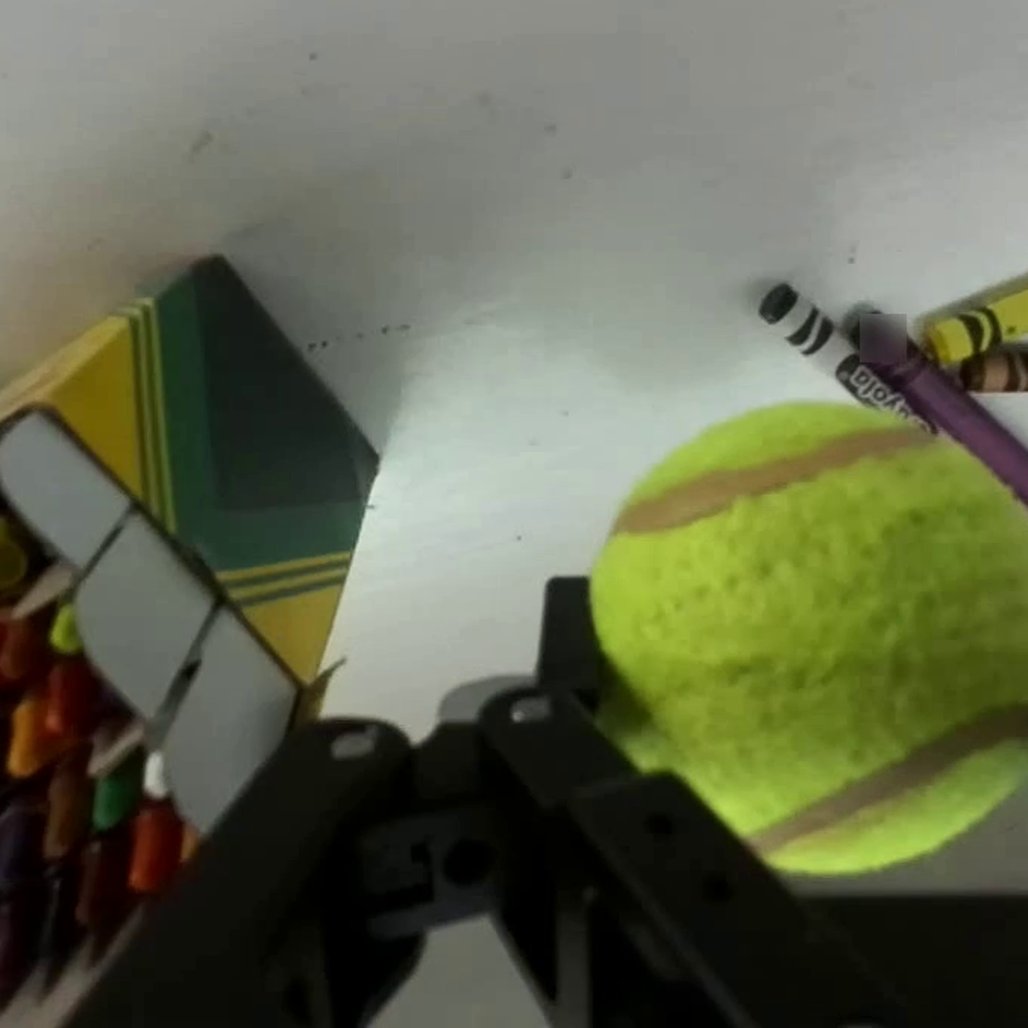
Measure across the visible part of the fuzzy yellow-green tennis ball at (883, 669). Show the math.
Real span: about 6.4 cm
Edge pixels: (634, 483), (1024, 775)
Span in the image = sqrt((1024 - 634)^2 + (775 - 483)^2) = 487 px
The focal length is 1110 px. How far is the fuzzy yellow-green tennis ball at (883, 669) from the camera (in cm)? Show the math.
Depth = focal length * real span / span in the image = 1110 * 6.4 / 487 = 14.6 cm
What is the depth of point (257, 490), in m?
0.195
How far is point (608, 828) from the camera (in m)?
0.094
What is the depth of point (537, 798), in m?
0.105
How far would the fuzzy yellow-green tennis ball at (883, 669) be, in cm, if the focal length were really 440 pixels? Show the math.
Depth = focal length * real span / span in the image = 440 * 6.4 / 487 = 5.8 cm
